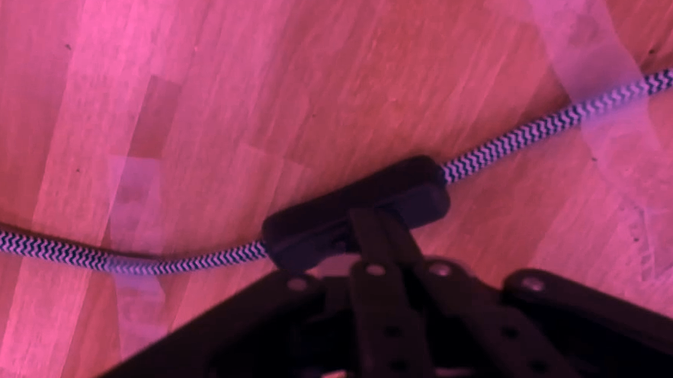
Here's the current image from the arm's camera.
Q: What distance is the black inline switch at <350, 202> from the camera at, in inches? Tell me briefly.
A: Around 6.6 inches.
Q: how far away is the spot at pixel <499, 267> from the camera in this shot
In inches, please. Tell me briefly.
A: I'd estimate 7.5 inches.
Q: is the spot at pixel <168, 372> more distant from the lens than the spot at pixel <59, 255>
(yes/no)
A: no
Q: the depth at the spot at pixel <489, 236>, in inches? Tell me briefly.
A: It's about 7.4 inches away.
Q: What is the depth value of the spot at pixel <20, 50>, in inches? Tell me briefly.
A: Approximately 6.4 inches.
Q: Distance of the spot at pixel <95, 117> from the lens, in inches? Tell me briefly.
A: The camera is 6.7 inches from the spot at pixel <95, 117>.
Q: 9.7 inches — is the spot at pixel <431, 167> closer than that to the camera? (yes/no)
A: yes
